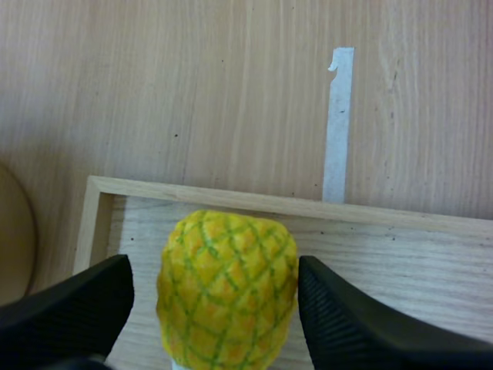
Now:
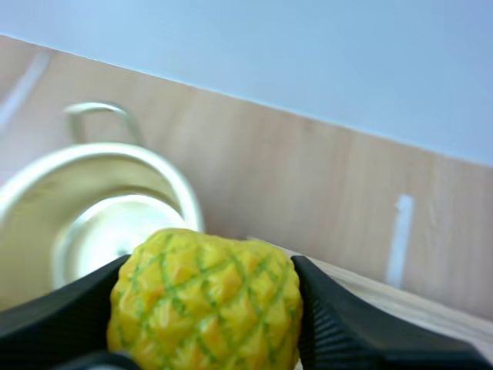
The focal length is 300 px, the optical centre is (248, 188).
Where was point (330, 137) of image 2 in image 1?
out of view
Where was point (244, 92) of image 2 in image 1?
out of view
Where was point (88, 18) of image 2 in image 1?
out of view
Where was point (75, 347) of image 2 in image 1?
on the gripper
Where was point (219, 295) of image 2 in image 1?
moved
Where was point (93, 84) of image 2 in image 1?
out of view
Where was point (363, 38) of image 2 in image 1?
out of view
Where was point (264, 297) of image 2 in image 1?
moved
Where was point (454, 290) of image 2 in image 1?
[428, 180]
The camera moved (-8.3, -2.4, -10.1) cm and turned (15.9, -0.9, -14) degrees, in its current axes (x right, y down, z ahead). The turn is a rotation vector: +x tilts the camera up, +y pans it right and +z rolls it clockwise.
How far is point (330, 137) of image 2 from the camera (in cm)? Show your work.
In image 1: out of view, so can't triangulate
Depth by eye ~ 31.5 cm
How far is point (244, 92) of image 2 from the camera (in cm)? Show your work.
In image 1: out of view, so can't triangulate
Depth by eye ~ 32.7 cm
